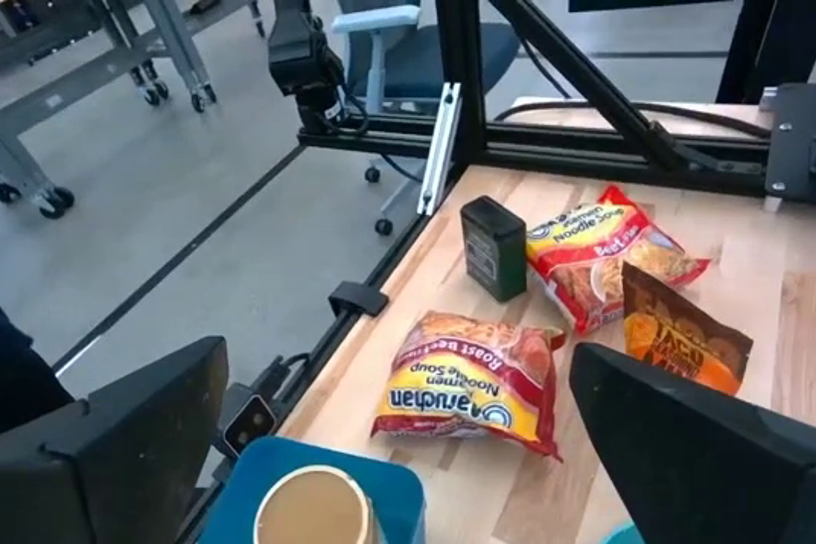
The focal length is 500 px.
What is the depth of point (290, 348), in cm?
155.7
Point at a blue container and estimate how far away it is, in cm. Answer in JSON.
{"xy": [276, 456], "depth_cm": 32.7}
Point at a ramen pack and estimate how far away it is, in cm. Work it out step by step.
Position in the image: (602, 235)
Endpoints: (546, 291), (658, 229)
Apparent size = √((658 − 546)² + (291 − 229)²) = 128 px
Actual size ≈ 10.9 cm
Depth = focal length × actual size / apparent size = 500 × 10.9 / 128 = 42.6 cm
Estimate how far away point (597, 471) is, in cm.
33.2
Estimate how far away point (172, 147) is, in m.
2.865
